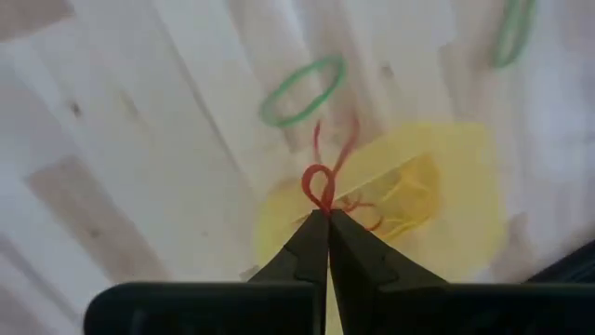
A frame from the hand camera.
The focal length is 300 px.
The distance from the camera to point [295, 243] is 7.8 centimetres.
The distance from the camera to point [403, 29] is 24.3 centimetres.
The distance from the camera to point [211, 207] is 24.6 centimetres.
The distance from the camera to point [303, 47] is 22.7 centimetres.
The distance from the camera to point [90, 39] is 19.0 centimetres.
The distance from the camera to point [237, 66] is 21.8 centimetres.
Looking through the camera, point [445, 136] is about 28.6 centimetres away.
